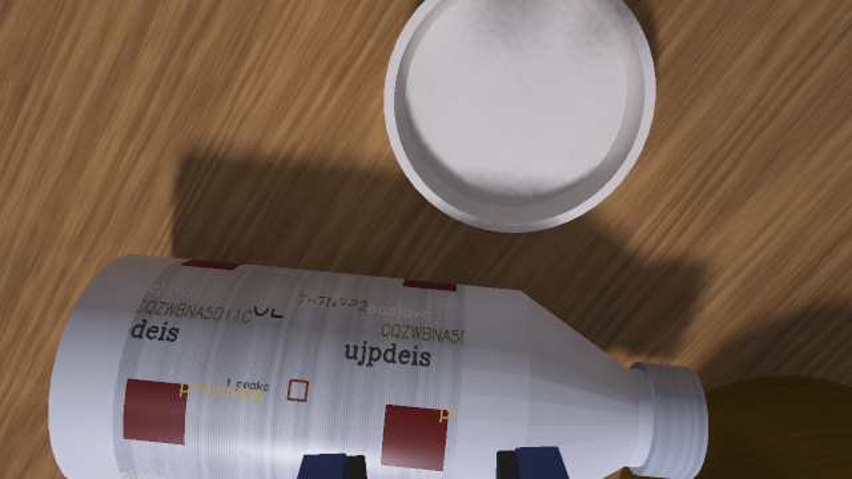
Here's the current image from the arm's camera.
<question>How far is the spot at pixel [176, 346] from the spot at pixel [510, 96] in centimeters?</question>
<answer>11 cm</answer>
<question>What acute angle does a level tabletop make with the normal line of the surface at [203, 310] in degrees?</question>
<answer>29°</answer>
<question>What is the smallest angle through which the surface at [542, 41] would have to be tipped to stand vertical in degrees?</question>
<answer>90°</answer>
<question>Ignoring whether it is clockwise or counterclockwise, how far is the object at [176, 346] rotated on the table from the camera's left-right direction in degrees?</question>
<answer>5°</answer>
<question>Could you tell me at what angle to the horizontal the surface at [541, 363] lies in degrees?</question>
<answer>58°</answer>
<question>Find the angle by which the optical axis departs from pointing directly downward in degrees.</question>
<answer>19°</answer>
